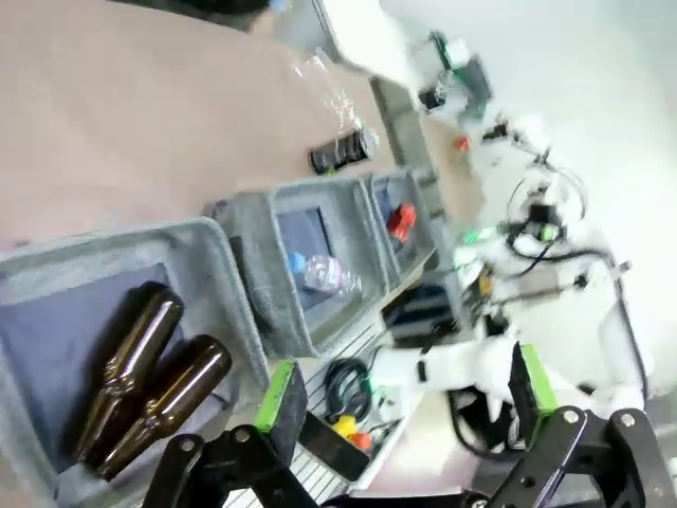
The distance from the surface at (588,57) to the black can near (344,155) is 294.5 centimetres.
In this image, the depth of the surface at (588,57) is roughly 229.8 centimetres.
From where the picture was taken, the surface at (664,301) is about 234.9 centimetres away.
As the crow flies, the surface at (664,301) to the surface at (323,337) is 330.1 centimetres.
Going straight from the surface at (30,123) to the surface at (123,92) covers 13.4 centimetres.
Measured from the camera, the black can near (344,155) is 66.8 centimetres away.
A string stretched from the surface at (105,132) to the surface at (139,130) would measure 4.9 centimetres.
